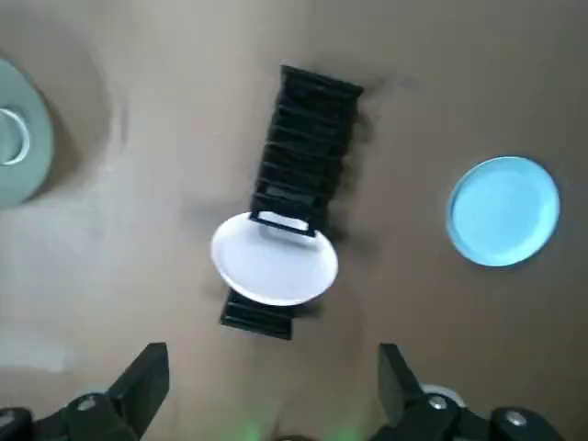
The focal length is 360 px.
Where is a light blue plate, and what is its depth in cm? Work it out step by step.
Pixel: (503, 207)
Endpoints: (447, 211), (559, 211)
Size in the image = 559 - 447 = 112 px
True size ≈ 18.3 cm
Distance = focal length · true size / size in the image = 360 · 18.3 / 112 = 58.8 cm
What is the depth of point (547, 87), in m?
0.560
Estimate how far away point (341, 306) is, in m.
0.634
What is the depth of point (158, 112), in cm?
56.5
